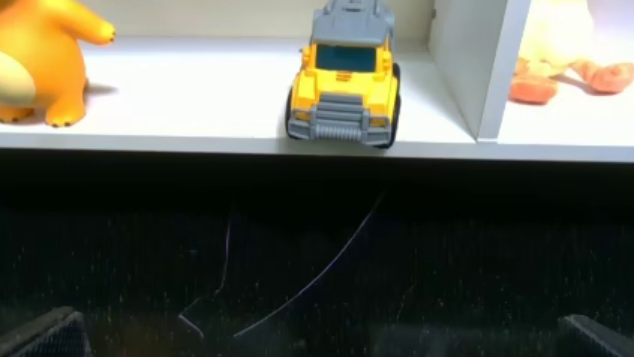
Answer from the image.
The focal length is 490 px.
Give me the depth of the yellow truck at <343, 71>. (Unit: centimetres)

25.9 centimetres

Out of the spot at pixel <41, 84> and the spot at pixel <393, 276>, which is closer in?

the spot at pixel <41, 84>

Need depth of the spot at pixel <498, 318> from the camera. (Unit: centimetres)

30.3 centimetres

What is the direct line distance between the spot at pixel <200, 158> and the yellow truck at <343, 71>? (Unit: centimetres)

23.4 centimetres

The spot at pixel <478, 326> — depth? (Unit: centimetres)

29.6 centimetres

What's the difference between how far the spot at pixel <200, 158> is and how far the spot at pixel <180, 312> is from the camera? (Unit: centimetres)

15.8 centimetres

Camera-to-spot at pixel <71, 42> range? (Unit: centimetres)

29.2 centimetres

